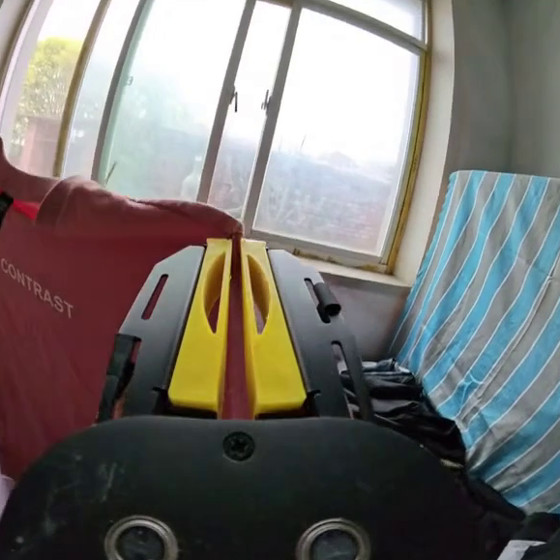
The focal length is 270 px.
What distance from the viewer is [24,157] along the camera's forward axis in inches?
44.76

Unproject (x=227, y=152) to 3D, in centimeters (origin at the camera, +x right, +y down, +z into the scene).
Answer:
(-28.3, -71.1, 137.8)

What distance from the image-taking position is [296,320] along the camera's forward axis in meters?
0.084

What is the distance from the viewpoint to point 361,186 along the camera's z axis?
1.588 m

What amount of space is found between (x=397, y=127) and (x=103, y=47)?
77.06 inches

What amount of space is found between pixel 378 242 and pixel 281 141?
2.956 ft

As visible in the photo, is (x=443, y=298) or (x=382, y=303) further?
(x=382, y=303)

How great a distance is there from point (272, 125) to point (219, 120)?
0.302m

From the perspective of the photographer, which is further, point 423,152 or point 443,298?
point 423,152

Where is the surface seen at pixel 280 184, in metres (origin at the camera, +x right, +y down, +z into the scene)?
(0.014, -0.550, 1.501)

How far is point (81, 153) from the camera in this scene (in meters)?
1.228

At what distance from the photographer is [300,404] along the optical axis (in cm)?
6.5

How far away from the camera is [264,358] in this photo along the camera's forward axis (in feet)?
0.241

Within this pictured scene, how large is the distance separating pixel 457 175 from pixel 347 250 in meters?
0.780

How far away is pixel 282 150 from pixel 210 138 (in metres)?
0.422

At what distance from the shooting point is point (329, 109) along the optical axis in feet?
4.547

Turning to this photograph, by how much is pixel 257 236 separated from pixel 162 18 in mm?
1489

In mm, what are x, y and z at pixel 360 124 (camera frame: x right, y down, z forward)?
(521, -920, 1446)

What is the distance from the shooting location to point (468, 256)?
1.080 meters

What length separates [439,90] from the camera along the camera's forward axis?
4.254ft
